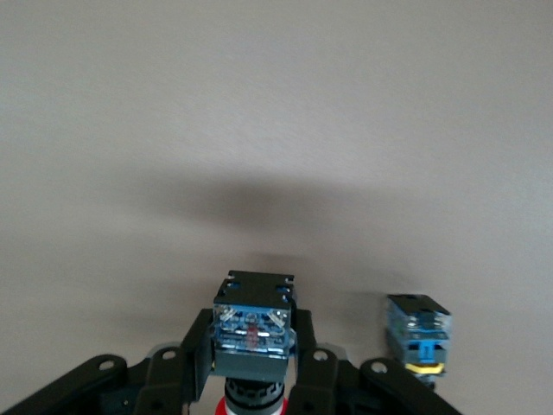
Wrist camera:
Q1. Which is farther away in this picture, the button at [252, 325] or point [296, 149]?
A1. point [296, 149]

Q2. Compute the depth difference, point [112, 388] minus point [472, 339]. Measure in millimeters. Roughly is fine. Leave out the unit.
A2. -147

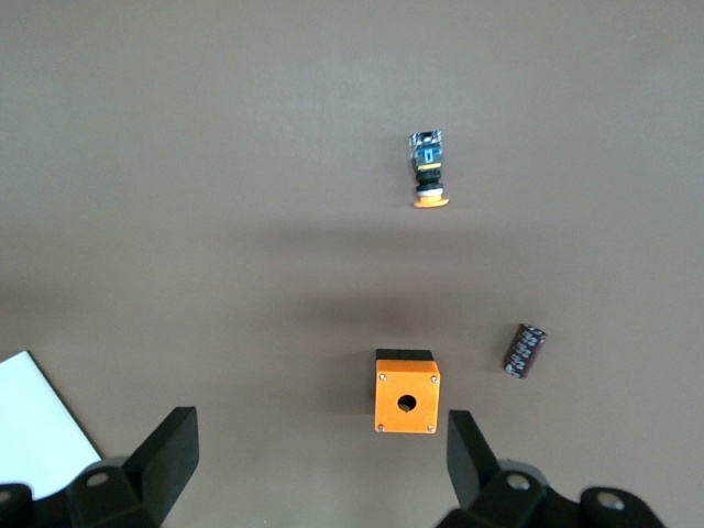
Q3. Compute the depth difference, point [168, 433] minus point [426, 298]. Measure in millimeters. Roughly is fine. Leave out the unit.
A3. -396

